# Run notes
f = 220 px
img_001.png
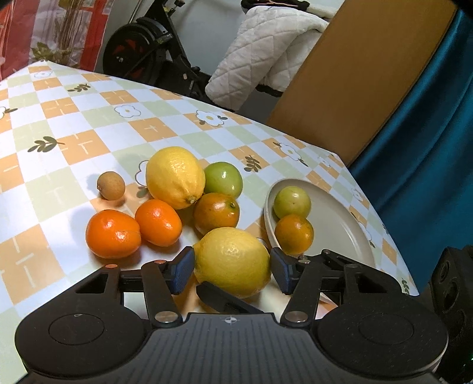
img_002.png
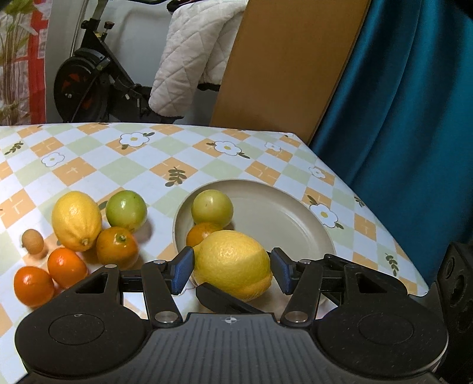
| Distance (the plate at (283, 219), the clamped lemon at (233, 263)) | 18 cm |
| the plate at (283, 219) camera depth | 30 cm |
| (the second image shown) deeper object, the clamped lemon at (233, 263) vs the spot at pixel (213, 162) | The spot at pixel (213, 162) |
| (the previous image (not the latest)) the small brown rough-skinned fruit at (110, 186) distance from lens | 18 cm |
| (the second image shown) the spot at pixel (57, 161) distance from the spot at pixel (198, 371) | 37 cm |
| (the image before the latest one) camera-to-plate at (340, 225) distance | 32 cm |
